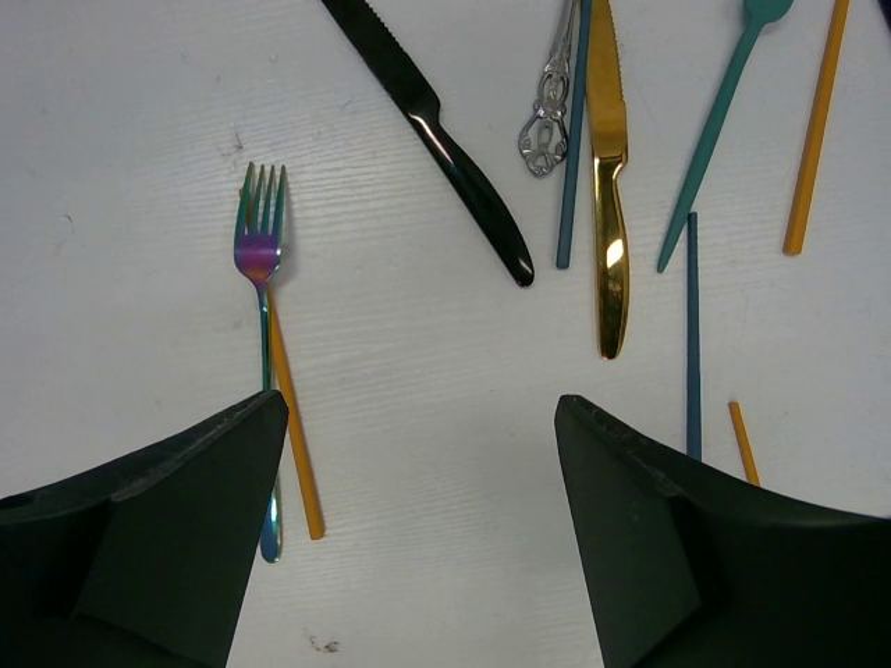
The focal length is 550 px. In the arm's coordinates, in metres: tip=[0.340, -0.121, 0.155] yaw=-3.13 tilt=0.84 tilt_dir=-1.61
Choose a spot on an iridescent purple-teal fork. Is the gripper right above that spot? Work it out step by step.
Iridescent purple-teal fork: at (258, 223)
Where the gripper would land: (416, 363)
Error right in the image: about -0.078 m
Error up in the image: about 0.070 m
Image right, in the arm's axes = (cos(yaw), sin(yaw)) = (cos(-3.13), sin(-3.13)) = (-1.000, -0.012)
Image up, in the arm's axes = (-sin(yaw), cos(yaw)) = (0.012, -1.000)
Move = error right * image right + error up * image up = -0.078 * (-1.000, -0.012) + 0.070 * (0.012, -1.000) = (0.079, -0.069) m
Target = tip + move = (0.340, -0.121) + (0.079, -0.069) = (0.419, -0.190) m
Length of the move = sqrt(0.079^2 + (-0.069)^2) = 0.105 m
Lined up (within 0.02 m)? 0.105 >= 0.02, so no
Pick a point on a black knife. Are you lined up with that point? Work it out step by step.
Black knife: at (503, 223)
Where the gripper would land: (416, 363)
Error right in the image: about 0.044 m
Error up in the image: about 0.071 m
Image right, in the arm's axes = (cos(yaw), sin(yaw)) = (cos(-3.13), sin(-3.13)) = (-1.000, -0.012)
Image up, in the arm's axes = (-sin(yaw), cos(yaw)) = (0.012, -1.000)
Move = error right * image right + error up * image up = 0.044 * (-1.000, -0.012) + 0.071 * (0.012, -1.000) = (-0.043, -0.072) m
Target = tip + move = (0.340, -0.121) + (-0.043, -0.072) = (0.297, -0.193) m
Length of the move = sqrt((-0.043)^2 + (-0.072)^2) = 0.084 m
Lined up (within 0.02 m)? 0.084 >= 0.02, so no
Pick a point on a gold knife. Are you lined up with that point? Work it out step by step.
Gold knife: at (607, 118)
Where the gripper would land: (416, 363)
Error right in the image: about 0.097 m
Error up in the image: about 0.125 m
Image right, in the arm's axes = (cos(yaw), sin(yaw)) = (cos(-3.13), sin(-3.13)) = (-1.000, -0.012)
Image up, in the arm's axes = (-sin(yaw), cos(yaw)) = (0.012, -1.000)
Move = error right * image right + error up * image up = 0.097 * (-1.000, -0.012) + 0.125 * (0.012, -1.000) = (-0.096, -0.126) m
Target = tip + move = (0.340, -0.121) + (-0.096, -0.126) = (0.244, -0.247) m
Length of the move = sqrt((-0.096)^2 + (-0.126)^2) = 0.158 m
Lined up (within 0.02 m)? 0.158 >= 0.02, so no
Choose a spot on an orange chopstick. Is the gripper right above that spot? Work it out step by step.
Orange chopstick: at (802, 198)
Where the gripper would land: (416, 363)
Error right in the image: about 0.202 m
Error up in the image: about 0.088 m
Image right, in the arm's axes = (cos(yaw), sin(yaw)) = (cos(-3.13), sin(-3.13)) = (-1.000, -0.012)
Image up, in the arm's axes = (-sin(yaw), cos(yaw)) = (0.012, -1.000)
Move = error right * image right + error up * image up = 0.202 * (-1.000, -0.012) + 0.088 * (0.012, -1.000) = (-0.201, -0.090) m
Target = tip + move = (0.340, -0.121) + (-0.201, -0.090) = (0.139, -0.211) m
Length of the move = sqrt((-0.201)^2 + (-0.090)^2) = 0.220 m
Lined up (within 0.02 m)? 0.220 >= 0.02, so no
